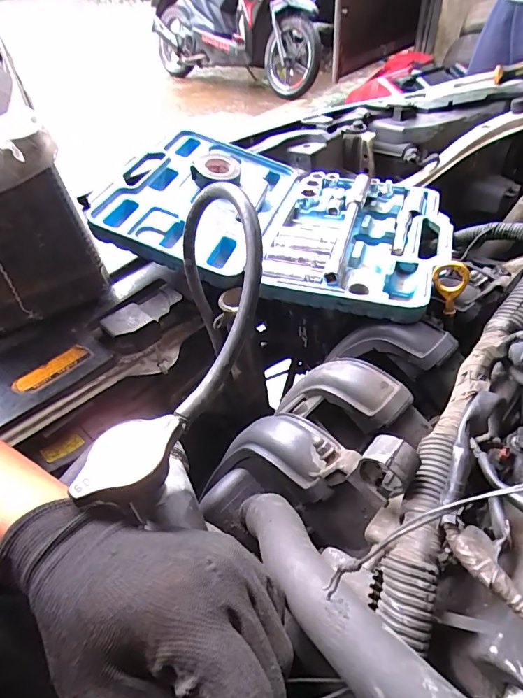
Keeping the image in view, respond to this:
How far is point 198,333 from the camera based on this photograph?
1.553 ft

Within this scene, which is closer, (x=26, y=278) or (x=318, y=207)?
(x=26, y=278)

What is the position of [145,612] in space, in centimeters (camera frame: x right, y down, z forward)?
(-4.5, 10.2, 16.1)

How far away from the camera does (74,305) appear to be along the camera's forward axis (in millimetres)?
441

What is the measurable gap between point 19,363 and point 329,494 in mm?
318

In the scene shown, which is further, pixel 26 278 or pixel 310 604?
pixel 26 278

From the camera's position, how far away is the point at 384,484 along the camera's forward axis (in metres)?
0.26

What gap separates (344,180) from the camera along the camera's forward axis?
0.55 metres

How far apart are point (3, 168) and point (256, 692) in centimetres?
34.4

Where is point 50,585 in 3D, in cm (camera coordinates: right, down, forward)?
(-9.3, 10.5, 18.3)

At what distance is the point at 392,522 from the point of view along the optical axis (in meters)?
0.26

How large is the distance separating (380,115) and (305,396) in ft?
1.63

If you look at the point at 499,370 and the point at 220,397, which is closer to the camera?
the point at 499,370

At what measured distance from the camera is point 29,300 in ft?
1.31

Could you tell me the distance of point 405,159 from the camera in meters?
0.61

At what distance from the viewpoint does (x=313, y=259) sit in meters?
0.43

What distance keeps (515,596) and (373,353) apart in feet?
0.78

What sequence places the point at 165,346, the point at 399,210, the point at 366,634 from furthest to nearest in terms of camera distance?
the point at 399,210
the point at 165,346
the point at 366,634

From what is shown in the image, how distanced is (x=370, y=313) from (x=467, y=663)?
272 millimetres

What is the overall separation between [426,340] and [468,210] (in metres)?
0.35

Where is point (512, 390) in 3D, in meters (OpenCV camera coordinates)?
(0.202, 0.033, 0.333)

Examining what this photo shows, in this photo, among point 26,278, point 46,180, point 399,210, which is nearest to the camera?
point 46,180

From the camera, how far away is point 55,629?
0.17m
